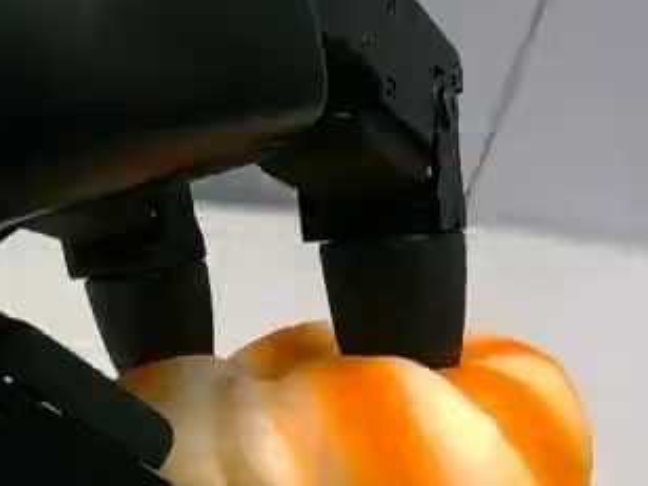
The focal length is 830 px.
From the viewpoint of this photo, point x=567, y=209 is four hundred sixty-two millimetres away.
Between point x=516, y=327 and point x=535, y=163, the nearer to the camera turns out to be point x=516, y=327.
The distance separating point x=535, y=163 and point x=646, y=392 is roughly one hundred forty-seven millimetres.
Between point x=510, y=9 and point x=646, y=392, the more distant from the lens is point x=510, y=9.
The camera's distance to point x=478, y=169 comes out to four hundred forty-seven millimetres.
Point x=550, y=116 has a depth from the camera of four hundred thirty-three millimetres.
In the real scene, point x=567, y=209 and point x=550, y=116 are separated by fifty-seven millimetres, point to point.
